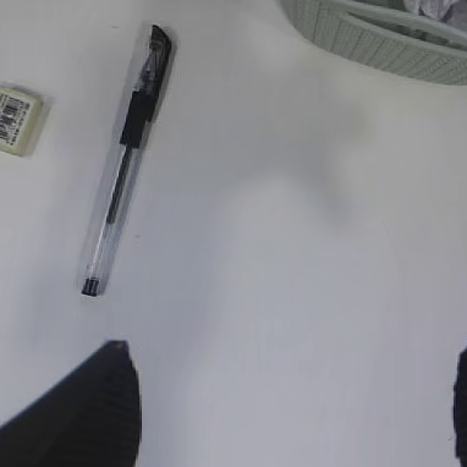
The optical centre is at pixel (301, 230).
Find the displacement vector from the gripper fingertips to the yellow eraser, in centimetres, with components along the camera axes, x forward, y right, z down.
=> (19.3, -15.0, -8.2)
